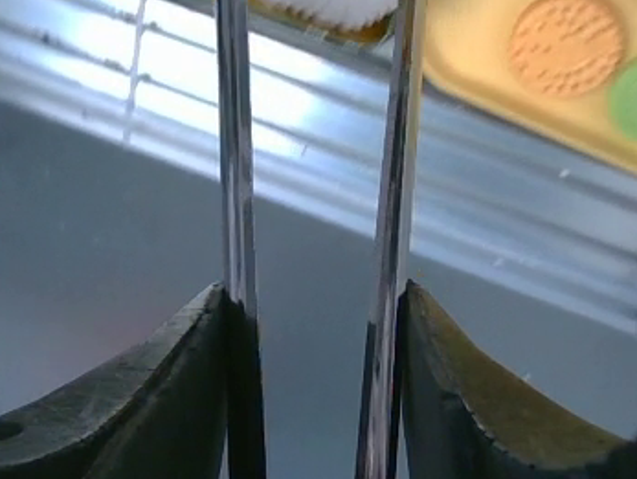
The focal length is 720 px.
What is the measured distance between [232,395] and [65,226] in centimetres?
34.6

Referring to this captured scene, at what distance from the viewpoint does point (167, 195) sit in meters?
0.42

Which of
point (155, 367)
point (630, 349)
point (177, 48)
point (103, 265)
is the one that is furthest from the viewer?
point (103, 265)

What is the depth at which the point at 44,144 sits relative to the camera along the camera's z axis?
42.0 centimetres

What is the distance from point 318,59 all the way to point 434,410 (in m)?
0.29

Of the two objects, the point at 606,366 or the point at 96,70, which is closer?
the point at 96,70

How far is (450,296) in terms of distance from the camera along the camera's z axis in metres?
0.41

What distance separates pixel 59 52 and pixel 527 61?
9.56 inches

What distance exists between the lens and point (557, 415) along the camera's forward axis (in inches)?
3.23

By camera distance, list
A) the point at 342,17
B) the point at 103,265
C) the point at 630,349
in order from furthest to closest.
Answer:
1. the point at 103,265
2. the point at 630,349
3. the point at 342,17

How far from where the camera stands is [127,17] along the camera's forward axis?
0.37m

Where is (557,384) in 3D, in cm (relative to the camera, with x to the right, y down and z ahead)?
(14.3, 8.6, 42.9)

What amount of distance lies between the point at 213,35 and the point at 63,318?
23.7 centimetres

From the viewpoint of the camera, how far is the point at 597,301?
39.1cm

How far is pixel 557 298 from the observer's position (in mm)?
396

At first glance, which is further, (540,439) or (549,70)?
(549,70)

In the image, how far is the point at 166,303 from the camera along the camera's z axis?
1.525 ft

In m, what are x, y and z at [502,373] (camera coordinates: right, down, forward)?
(0.025, 0.018, 0.097)

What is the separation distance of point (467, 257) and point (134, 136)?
7.70 inches

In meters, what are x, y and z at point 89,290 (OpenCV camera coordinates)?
(-0.148, 0.033, 0.474)

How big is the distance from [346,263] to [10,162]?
209 millimetres

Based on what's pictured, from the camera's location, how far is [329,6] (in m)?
0.30

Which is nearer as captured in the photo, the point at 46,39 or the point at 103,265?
the point at 46,39
